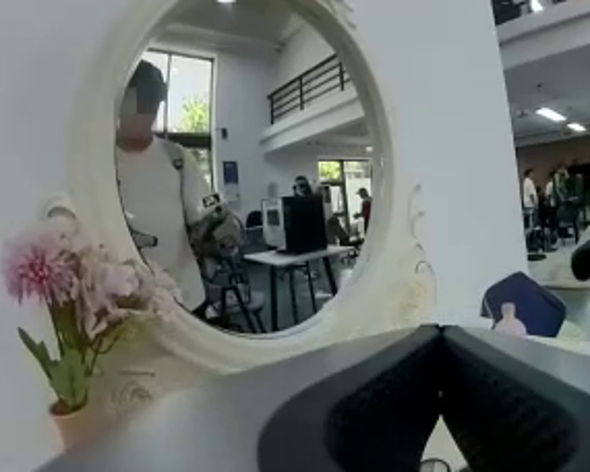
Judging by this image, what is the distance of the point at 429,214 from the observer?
0.66 metres

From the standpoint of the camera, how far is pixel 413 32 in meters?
0.62

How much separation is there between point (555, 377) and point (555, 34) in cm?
331.4

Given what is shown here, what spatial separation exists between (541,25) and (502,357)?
3295 millimetres

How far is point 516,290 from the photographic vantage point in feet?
2.96

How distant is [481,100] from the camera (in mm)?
821

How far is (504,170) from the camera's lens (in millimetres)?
914

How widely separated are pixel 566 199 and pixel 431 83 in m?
4.87

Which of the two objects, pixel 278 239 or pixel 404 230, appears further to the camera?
pixel 278 239

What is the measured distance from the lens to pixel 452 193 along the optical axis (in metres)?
0.71

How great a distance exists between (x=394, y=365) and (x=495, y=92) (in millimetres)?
1202

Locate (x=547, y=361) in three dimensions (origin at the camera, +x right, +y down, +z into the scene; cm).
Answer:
(6.4, 3.9, 6.5)

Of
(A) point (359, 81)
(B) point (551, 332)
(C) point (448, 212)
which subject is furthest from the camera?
(B) point (551, 332)

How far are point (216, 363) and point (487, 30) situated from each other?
4.429 feet

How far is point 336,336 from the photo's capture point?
0.54m

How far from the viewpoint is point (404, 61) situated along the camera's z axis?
1.993ft

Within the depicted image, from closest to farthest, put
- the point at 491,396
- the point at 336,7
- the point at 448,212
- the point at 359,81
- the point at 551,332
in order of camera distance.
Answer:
the point at 491,396
the point at 336,7
the point at 359,81
the point at 448,212
the point at 551,332

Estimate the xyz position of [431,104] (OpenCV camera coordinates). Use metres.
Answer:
(0.314, -0.321, 0.663)

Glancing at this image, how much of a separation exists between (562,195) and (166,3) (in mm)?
5427

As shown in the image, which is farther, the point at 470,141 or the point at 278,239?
the point at 278,239

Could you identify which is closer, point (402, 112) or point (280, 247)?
point (402, 112)

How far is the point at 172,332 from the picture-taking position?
1.355 feet

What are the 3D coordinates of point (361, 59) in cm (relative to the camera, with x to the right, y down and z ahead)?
(10.8, -34.6, 55.0)
